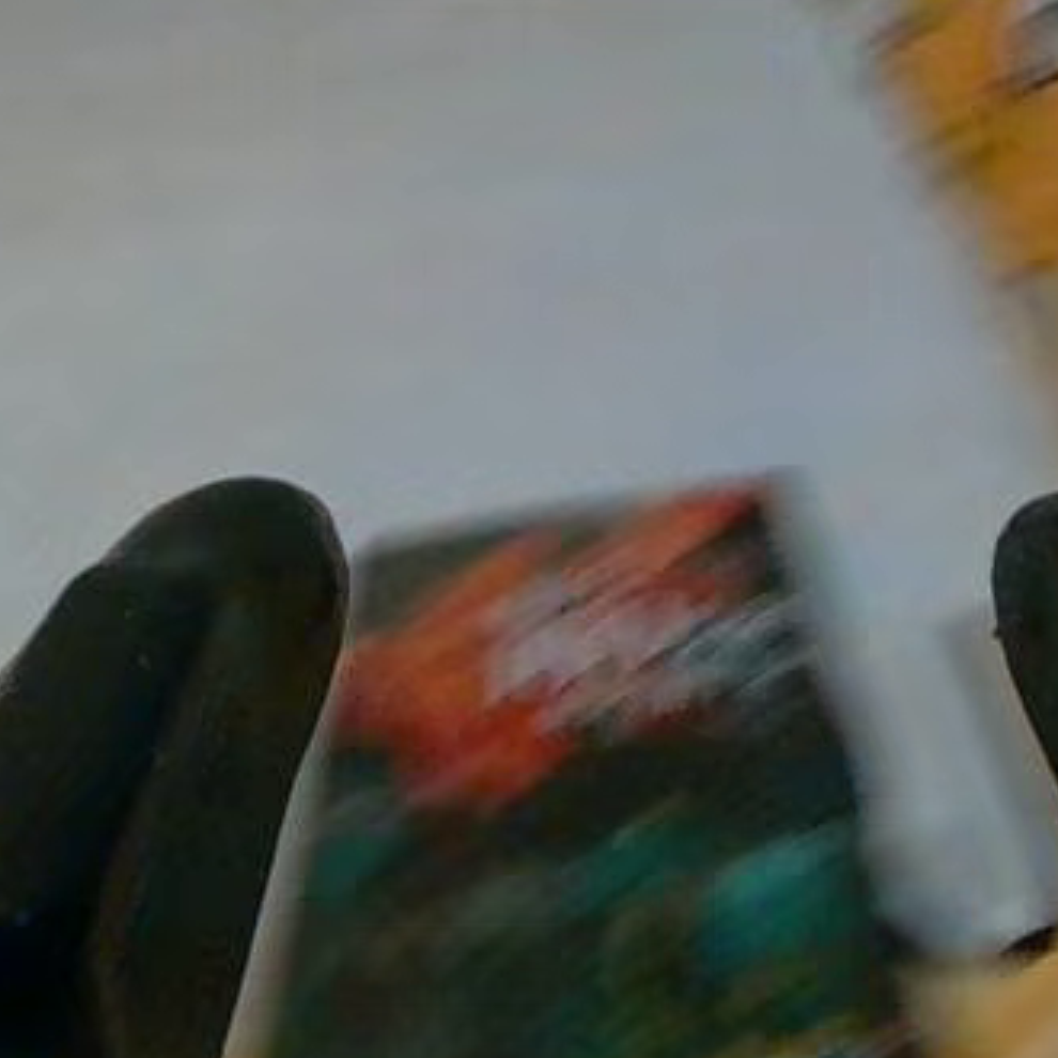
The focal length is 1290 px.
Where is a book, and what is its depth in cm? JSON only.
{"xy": [594, 944], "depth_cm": 27.2}
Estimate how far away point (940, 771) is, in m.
0.303
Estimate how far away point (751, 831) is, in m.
0.288
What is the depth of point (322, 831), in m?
0.315
